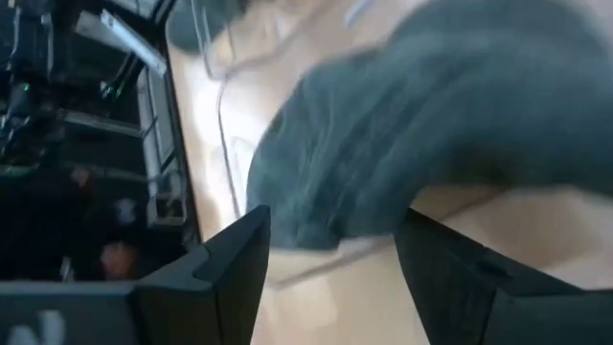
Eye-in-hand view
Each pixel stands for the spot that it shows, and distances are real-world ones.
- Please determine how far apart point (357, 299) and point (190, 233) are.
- about 29.0 centimeters
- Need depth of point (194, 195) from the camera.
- about 47.9 centimeters
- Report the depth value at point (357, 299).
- about 26.3 centimeters
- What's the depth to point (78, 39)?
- about 81.0 centimeters
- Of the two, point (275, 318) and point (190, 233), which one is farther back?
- point (190, 233)
